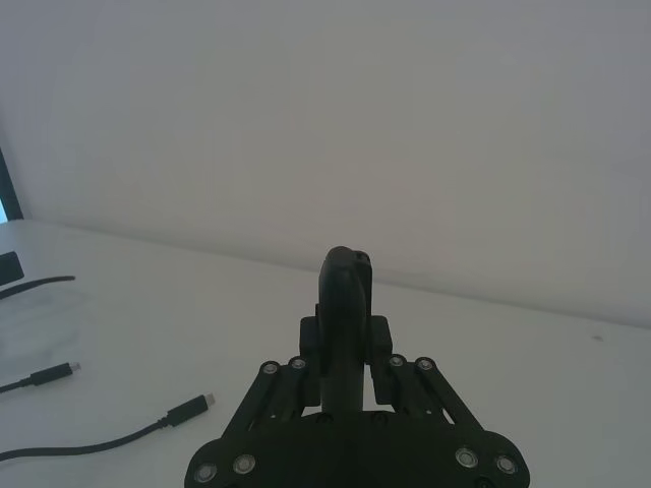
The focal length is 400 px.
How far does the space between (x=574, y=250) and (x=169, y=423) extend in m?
0.383

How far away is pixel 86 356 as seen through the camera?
0.333 meters

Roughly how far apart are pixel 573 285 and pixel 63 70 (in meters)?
0.654

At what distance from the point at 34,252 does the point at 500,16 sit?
57.0cm

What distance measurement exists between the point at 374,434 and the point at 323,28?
38.3cm

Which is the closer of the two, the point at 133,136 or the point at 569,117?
the point at 569,117

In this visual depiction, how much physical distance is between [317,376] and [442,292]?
32.7 cm

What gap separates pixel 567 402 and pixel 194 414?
10.07 inches

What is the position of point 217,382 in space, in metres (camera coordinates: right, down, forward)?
(-0.081, 0.106, 0.305)

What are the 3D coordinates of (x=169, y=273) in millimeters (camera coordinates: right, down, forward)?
(-172, 33, 447)

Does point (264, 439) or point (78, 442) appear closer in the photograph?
point (264, 439)

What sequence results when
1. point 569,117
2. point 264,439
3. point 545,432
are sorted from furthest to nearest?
1. point 569,117
2. point 545,432
3. point 264,439

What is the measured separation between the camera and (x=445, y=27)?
0.351m

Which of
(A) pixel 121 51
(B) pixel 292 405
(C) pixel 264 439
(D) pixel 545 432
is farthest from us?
(A) pixel 121 51

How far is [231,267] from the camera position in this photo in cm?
45.9

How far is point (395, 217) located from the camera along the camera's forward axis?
434 millimetres

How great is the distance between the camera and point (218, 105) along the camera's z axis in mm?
452

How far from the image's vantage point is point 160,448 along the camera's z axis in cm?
25.8

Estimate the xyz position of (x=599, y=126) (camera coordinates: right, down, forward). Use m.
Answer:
(0.237, -0.101, 0.341)

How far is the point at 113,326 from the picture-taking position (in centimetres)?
36.5

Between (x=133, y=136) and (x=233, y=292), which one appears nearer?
(x=233, y=292)

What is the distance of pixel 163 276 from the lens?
0.445 metres

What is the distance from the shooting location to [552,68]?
33.7cm
